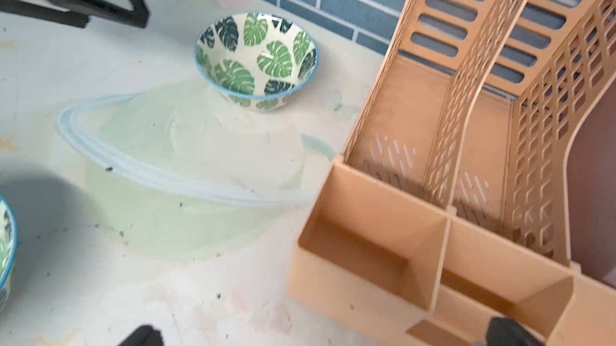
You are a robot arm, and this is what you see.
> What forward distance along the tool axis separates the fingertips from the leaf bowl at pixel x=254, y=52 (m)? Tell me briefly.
0.344 m.
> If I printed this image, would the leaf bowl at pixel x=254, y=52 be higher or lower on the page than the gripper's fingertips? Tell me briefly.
The leaf bowl at pixel x=254, y=52 is higher in the image.
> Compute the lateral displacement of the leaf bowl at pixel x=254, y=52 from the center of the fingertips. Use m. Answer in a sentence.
It comes to 0.074 m to the left.
